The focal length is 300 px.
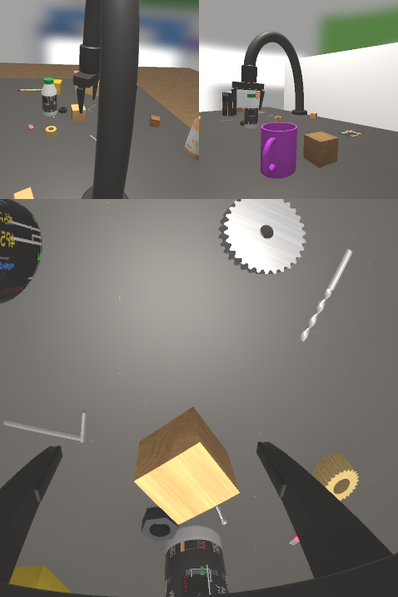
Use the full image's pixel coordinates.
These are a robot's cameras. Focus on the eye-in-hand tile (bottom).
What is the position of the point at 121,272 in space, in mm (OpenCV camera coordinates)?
(-41, -70, 150)

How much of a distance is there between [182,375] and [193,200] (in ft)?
0.338

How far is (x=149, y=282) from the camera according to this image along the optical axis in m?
0.154

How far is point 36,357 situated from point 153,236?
0.101 metres

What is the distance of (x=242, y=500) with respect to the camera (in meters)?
0.221

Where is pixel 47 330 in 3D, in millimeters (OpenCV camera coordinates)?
(-89, -41, 157)

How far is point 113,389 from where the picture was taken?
17.6cm

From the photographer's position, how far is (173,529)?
0.209 meters

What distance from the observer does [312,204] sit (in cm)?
14.4

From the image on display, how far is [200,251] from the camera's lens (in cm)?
15.0

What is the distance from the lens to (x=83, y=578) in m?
0.251

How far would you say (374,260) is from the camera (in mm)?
159
